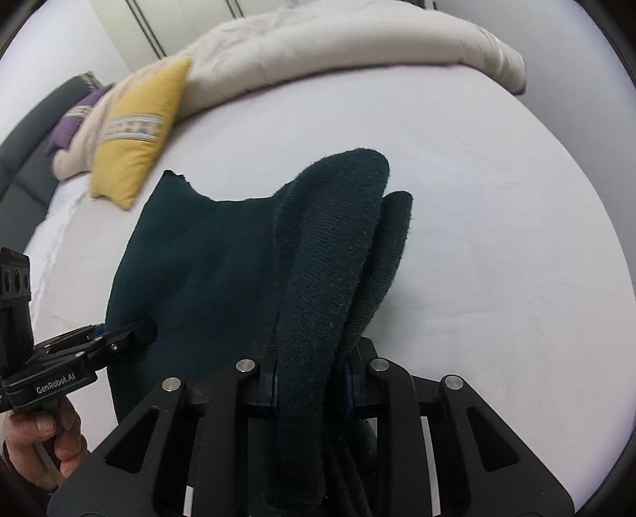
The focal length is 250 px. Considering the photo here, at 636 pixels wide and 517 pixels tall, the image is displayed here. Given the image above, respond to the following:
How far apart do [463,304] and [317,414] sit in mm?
180

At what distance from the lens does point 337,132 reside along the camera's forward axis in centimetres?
35.0

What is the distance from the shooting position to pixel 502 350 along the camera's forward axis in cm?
15.8

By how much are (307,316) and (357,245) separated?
0.094 feet

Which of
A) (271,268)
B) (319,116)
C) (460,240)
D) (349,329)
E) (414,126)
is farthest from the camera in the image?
(319,116)

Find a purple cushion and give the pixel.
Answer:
[68,127]

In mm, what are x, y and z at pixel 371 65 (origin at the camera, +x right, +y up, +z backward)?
(139, 472, -451)

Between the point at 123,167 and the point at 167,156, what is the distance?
0.128 m

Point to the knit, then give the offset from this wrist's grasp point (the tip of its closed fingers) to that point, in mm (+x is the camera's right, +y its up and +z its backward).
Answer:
[330,255], offset (4, 38, 48)

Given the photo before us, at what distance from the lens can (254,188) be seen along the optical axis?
34.1 centimetres

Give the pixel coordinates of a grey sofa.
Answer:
(24, 159)

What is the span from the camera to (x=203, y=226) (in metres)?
0.209

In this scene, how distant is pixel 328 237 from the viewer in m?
0.084

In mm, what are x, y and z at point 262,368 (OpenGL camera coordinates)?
(-17, -37, -77)

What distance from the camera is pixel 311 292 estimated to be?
8.0 centimetres

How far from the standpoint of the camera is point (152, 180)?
482 millimetres

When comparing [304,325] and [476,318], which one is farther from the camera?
[476,318]

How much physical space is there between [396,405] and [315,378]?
27 mm

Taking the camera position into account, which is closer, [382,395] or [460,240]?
[382,395]

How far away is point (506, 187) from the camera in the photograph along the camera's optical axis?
0.222 m
